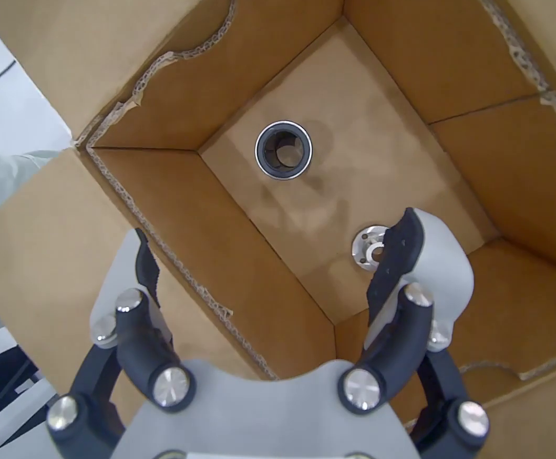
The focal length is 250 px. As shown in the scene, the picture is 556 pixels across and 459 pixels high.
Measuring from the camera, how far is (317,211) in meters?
0.29

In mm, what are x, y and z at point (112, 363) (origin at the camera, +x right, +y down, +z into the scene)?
(-54, 43, 80)

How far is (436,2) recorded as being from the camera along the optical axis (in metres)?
0.13

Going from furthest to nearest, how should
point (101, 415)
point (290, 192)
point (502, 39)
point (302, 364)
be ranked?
point (290, 192) → point (302, 364) → point (502, 39) → point (101, 415)

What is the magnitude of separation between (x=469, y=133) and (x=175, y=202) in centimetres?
24.9

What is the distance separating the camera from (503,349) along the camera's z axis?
0.563ft

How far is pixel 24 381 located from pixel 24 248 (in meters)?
0.43

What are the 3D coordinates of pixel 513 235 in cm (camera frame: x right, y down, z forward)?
(22.8, 0.7, 23.1)

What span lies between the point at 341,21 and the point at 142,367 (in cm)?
31.3

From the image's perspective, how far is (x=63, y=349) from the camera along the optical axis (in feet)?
0.53

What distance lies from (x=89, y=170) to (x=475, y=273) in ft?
1.12

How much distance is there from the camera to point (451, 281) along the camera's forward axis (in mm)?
81

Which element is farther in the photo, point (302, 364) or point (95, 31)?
point (302, 364)

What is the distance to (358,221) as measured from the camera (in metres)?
0.29

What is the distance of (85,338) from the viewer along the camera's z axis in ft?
0.54

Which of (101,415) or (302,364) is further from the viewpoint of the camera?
(302,364)

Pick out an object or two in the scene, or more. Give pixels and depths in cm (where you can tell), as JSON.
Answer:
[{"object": "dark ring", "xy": [284, 149]}, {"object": "small metal disc", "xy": [364, 246], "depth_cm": 28.4}]

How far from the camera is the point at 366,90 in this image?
0.25 m
